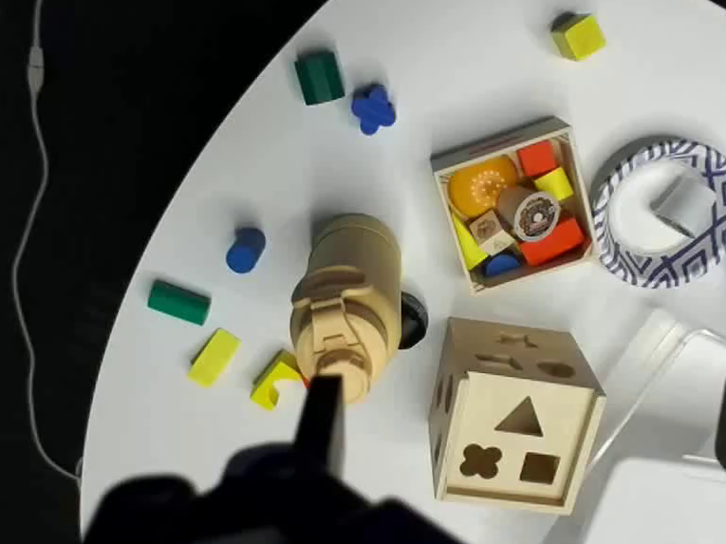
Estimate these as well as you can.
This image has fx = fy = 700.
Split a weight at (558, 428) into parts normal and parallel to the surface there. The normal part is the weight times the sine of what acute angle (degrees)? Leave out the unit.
89
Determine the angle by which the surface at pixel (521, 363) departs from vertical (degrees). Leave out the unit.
1
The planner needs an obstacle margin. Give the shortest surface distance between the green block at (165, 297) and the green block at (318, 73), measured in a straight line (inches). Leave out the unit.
9.2
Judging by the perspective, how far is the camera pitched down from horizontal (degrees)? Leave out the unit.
70
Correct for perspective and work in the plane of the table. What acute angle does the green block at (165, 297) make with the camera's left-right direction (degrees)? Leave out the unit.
24
